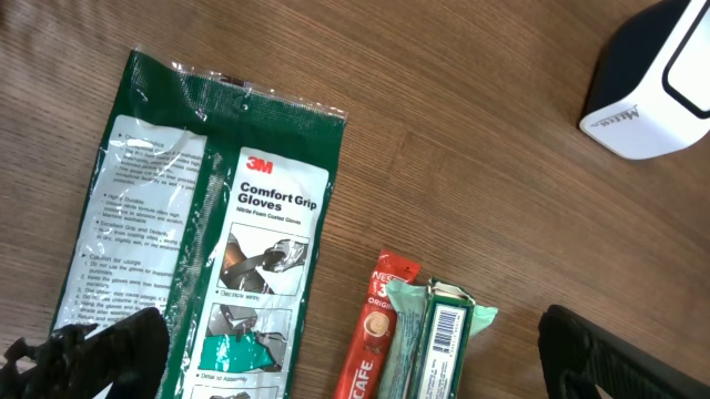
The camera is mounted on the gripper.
Question: If a sideways scanning beam hits the barcode after the green packet located at x=213, y=178, is it travelling toward the left or right?
a. left b. right
Answer: b

Question: After mirroring the image left-to-right, which would appear higher, the green packet located at x=213, y=178 or the barcode?
a. the green packet b. the barcode
Answer: a

Question: Which edge of the barcode, left or right as the camera sees it, should a person grab to hold it at the end nearest the gripper?
a. left b. right
Answer: a

Question: Which way should the green packet located at x=213, y=178 slide to get closer to the centre of the photo, right or left?
a. right b. left
Answer: a

